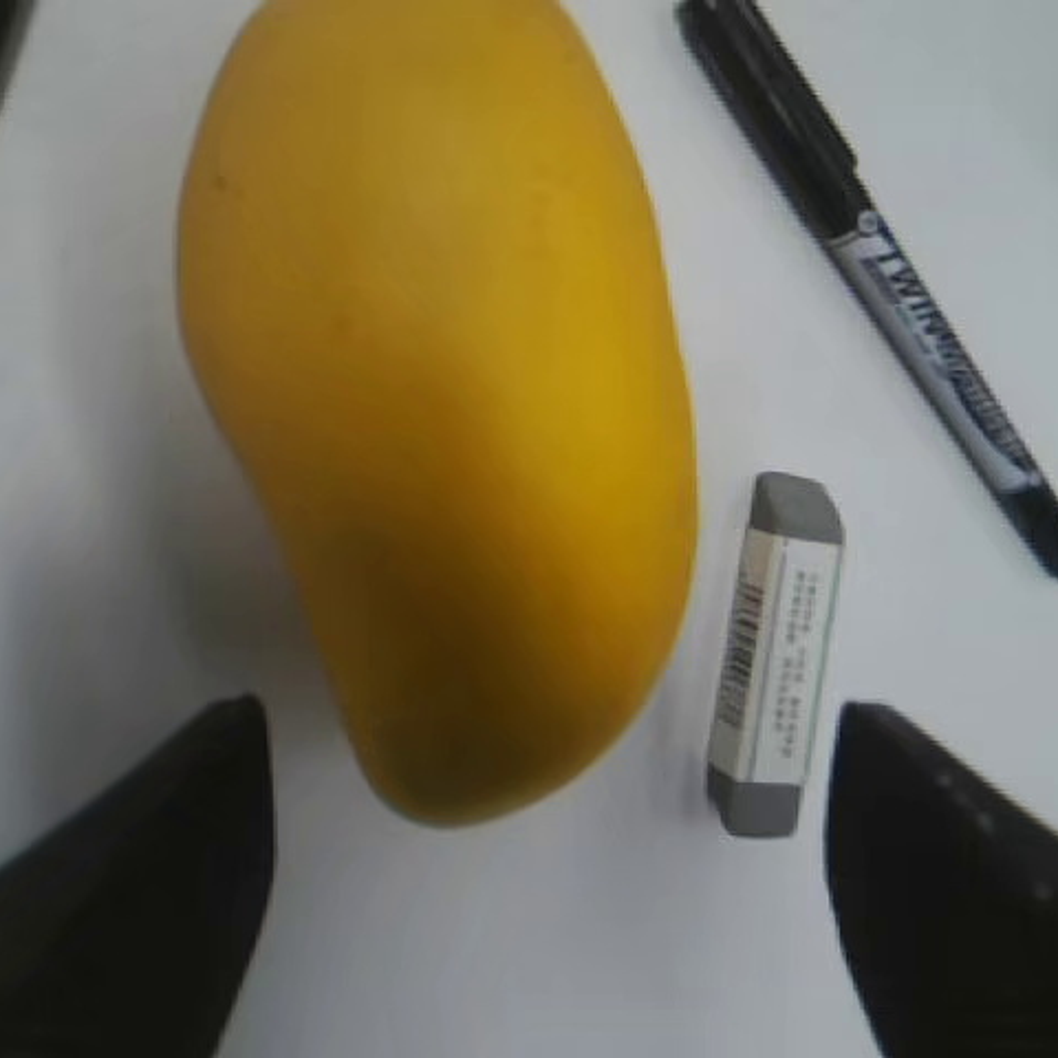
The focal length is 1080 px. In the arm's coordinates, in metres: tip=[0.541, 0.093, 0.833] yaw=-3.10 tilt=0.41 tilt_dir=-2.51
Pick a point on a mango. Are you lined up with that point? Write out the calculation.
Mango: at (428, 329)
Where the gripper would land: (524, 750)
Error right in the picture ~ -0.012 m
Error up in the picture ~ 0.049 m
Picture right, in the arm's axes = (cos(yaw), sin(yaw)) = (cos(-3.10), sin(-3.10)) = (-0.999, -0.042)
Picture up, in the arm's axes = (-sin(yaw), cos(yaw)) = (0.042, -0.999)
Move = error right * picture right + error up * picture up = -0.012 * (-0.999, -0.042) + 0.049 * (0.042, -0.999) = (0.014, -0.048) m
New position = tip + move = (0.541, 0.093) + (0.014, -0.048) = (0.555, 0.045) m
Length of the move = sqrt(0.014**2 + (-0.048)**2) = 0.050 m
Lined up (within 0.02 m)? 0.050 >= 0.02, so no
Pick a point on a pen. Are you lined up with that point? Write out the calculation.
Pen: at (757, 78)
Where the gripper would land: (524, 750)
Error right in the picture ~ 0.057 m
Error up in the picture ~ 0.090 m
Picture right, in the arm's axes = (cos(yaw), sin(yaw)) = (cos(-3.10), sin(-3.10)) = (-0.999, -0.042)
Picture up, in the arm's axes = (-sin(yaw), cos(yaw)) = (0.042, -0.999)
Move = error right * picture right + error up * picture up = 0.057 * (-0.999, -0.042) + 0.090 * (0.042, -0.999) = (-0.053, -0.092) m
New position = tip + move = (0.541, 0.093) + (-0.053, -0.092) = (0.488, 0.001) m
Length of the move = sqrt((-0.053)**2 + (-0.092)**2) = 0.106 m
Lined up (within 0.02 m)? 0.106 >= 0.02, so no
